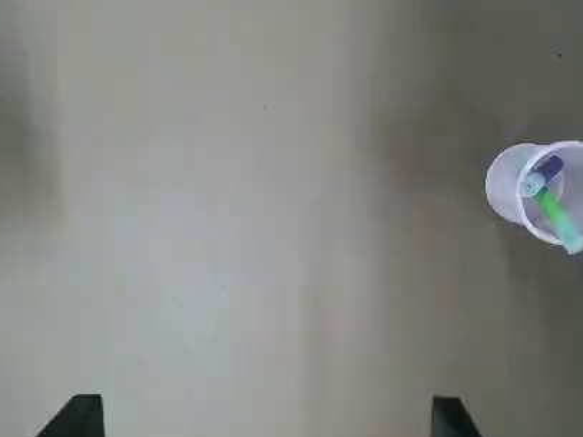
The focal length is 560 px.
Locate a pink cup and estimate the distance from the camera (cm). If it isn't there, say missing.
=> (550, 189), 53.9 cm
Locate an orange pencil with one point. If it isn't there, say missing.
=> missing
